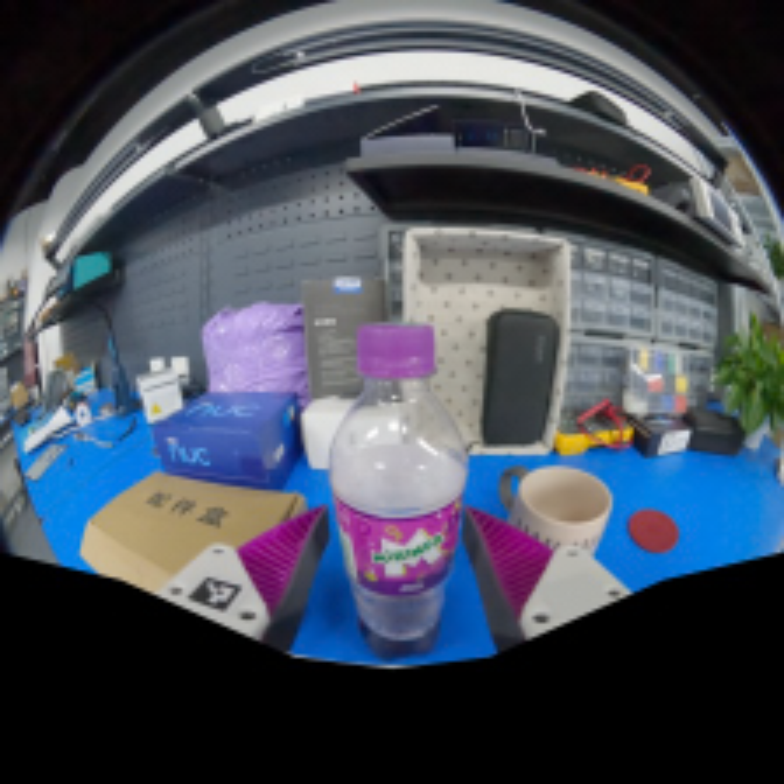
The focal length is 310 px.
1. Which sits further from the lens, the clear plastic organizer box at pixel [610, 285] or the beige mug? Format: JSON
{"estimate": "clear plastic organizer box"}
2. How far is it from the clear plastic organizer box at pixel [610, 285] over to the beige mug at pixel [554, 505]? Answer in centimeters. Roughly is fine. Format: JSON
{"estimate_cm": 44}
